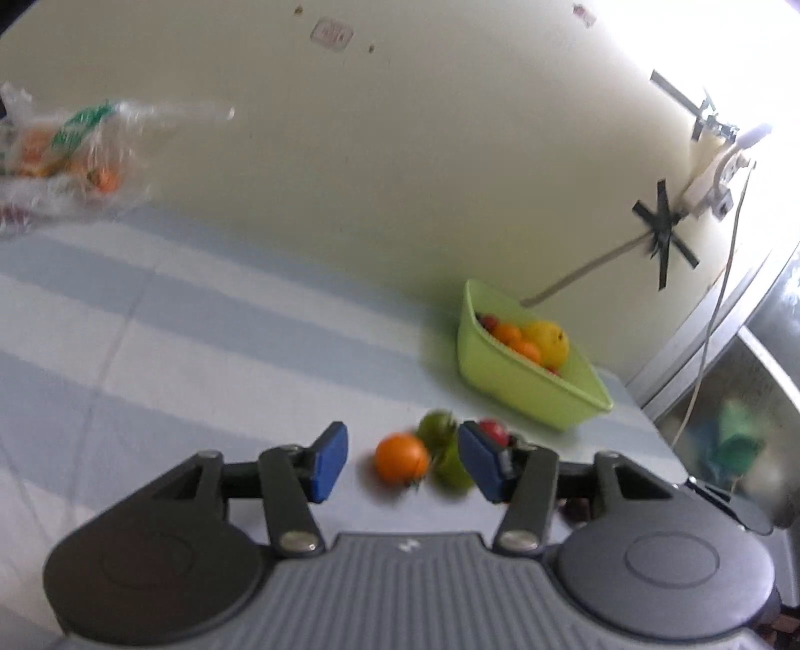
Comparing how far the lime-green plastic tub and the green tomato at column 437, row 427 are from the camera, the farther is the lime-green plastic tub.
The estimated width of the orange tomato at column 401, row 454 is 29 millimetres.
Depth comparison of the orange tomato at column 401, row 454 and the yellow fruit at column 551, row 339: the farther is the yellow fruit.
